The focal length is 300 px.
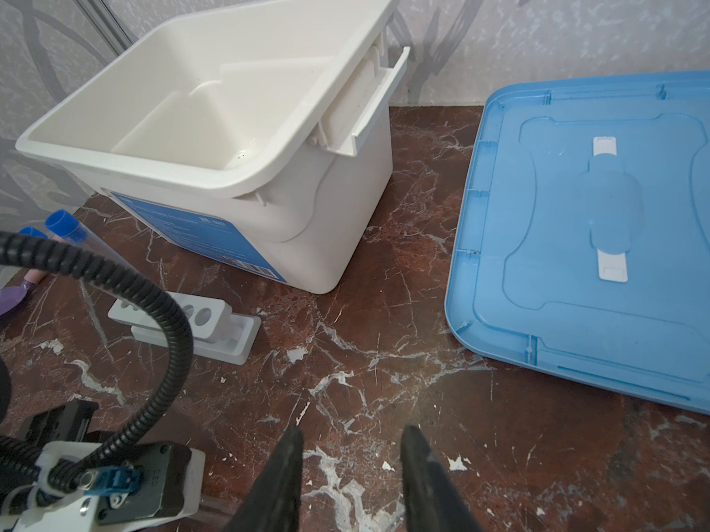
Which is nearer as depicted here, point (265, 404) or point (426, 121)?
point (265, 404)

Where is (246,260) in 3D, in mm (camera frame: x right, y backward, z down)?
(-112, -304, -5)

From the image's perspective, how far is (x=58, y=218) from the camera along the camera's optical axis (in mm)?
200

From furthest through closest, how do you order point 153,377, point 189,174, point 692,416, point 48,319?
point 48,319 > point 153,377 > point 692,416 > point 189,174

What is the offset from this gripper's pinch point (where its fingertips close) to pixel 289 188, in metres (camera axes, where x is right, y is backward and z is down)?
(-0.039, -0.096, -0.097)

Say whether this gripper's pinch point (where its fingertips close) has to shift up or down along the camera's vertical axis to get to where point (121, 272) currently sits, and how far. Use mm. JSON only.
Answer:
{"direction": "up", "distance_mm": 49}

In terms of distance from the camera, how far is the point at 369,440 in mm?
235

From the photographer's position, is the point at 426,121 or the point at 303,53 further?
the point at 426,121

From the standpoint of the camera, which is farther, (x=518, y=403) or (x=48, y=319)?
(x=48, y=319)

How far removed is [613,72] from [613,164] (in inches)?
5.57

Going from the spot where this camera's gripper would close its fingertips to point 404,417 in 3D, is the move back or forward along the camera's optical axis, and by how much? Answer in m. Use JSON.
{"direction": "forward", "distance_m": 0.143}

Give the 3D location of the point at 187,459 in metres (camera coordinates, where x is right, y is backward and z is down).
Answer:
(-0.094, -0.165, 0.102)

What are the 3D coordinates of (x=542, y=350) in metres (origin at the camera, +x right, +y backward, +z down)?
(0.144, -0.234, 0.061)

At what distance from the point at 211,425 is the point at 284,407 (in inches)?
2.84

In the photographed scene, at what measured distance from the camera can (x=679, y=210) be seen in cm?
26.4

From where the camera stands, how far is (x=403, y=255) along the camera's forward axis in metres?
0.316

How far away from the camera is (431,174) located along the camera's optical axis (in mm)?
366

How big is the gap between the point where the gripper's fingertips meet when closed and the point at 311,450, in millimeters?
175

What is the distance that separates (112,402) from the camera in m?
0.310

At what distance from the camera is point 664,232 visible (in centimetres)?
25.7

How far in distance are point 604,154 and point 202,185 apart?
0.374 metres

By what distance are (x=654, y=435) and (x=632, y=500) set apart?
0.137 ft

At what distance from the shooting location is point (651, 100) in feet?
1.089

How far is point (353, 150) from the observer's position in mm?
193

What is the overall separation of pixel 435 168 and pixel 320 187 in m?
0.199

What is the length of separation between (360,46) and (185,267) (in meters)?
0.326

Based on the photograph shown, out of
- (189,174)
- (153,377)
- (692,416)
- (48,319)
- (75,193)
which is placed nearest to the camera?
(189,174)
